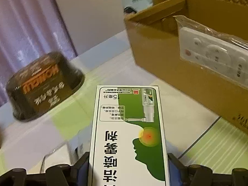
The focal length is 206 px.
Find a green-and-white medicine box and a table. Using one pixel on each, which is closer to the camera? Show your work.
Green-and-white medicine box: pixel (130, 148), depth ≈ 14.0 cm
Table: pixel (230, 140), depth ≈ 30.2 cm
Compare the depths: 14.0 < 30.2
Closer: green-and-white medicine box
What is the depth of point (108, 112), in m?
0.16
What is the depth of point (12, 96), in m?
0.42
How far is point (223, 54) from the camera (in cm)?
16.2
